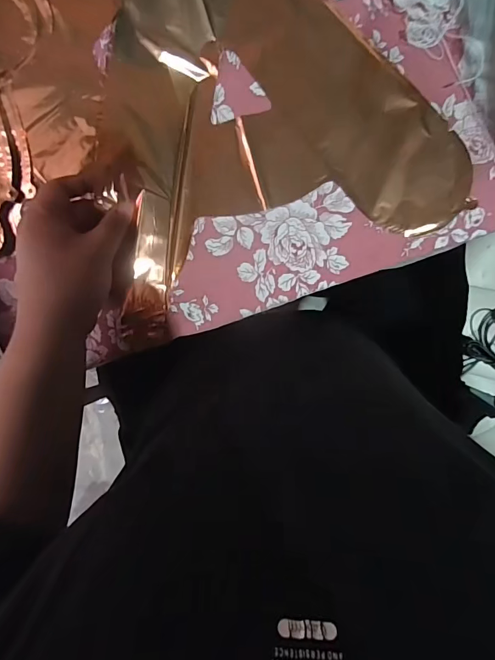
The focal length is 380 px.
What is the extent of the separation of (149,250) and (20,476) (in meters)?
0.219

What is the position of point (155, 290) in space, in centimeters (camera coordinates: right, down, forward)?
(-8.9, -3.9, 36.8)

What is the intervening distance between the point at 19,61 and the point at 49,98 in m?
0.046

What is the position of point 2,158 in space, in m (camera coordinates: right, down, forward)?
(-0.257, -0.180, 0.386)

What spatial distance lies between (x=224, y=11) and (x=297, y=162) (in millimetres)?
167

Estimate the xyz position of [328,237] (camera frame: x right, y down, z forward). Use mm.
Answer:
(82, -96, 384)

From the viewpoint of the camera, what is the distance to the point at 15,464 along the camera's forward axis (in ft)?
1.069

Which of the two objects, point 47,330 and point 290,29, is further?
point 290,29

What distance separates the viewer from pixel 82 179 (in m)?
0.333

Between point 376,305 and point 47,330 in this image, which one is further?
point 376,305

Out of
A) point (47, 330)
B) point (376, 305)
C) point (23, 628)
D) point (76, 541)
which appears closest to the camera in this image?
point (23, 628)

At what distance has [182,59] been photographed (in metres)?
0.358

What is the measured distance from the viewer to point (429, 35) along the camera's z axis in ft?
1.152

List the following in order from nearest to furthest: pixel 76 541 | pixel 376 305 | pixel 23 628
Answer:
pixel 23 628 < pixel 76 541 < pixel 376 305

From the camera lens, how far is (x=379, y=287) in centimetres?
67.2

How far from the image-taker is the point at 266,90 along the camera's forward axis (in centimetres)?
37.1

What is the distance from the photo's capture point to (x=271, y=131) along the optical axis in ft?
1.225

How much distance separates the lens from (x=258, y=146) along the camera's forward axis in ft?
1.234

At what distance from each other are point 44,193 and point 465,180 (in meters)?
0.390

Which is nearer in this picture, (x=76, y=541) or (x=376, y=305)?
(x=76, y=541)

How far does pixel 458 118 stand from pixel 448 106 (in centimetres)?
1.5

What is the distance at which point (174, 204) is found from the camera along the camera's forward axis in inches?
14.74

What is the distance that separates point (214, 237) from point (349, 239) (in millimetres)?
138
